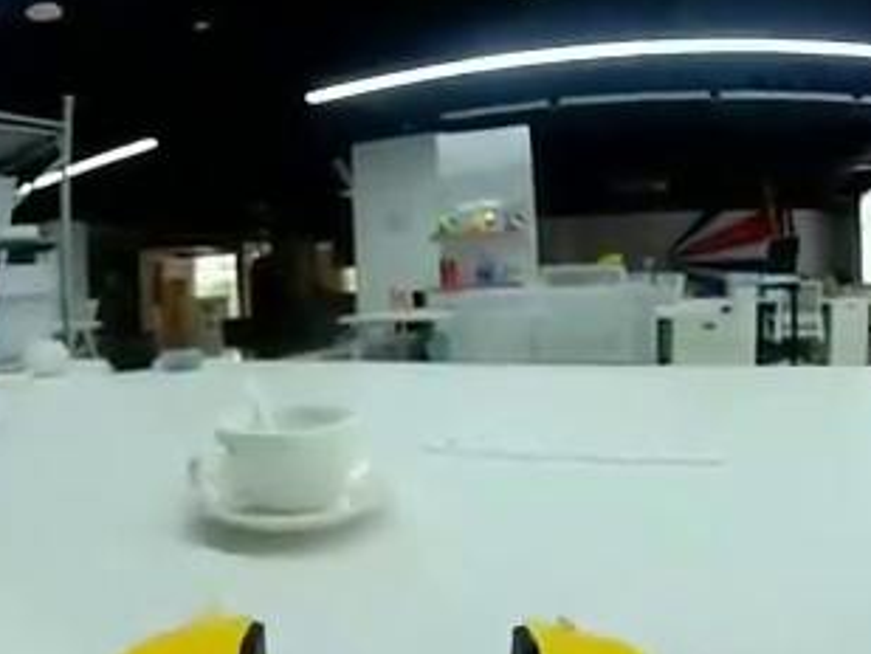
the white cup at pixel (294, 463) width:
9cm.
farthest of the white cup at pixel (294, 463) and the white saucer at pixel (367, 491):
The white saucer.
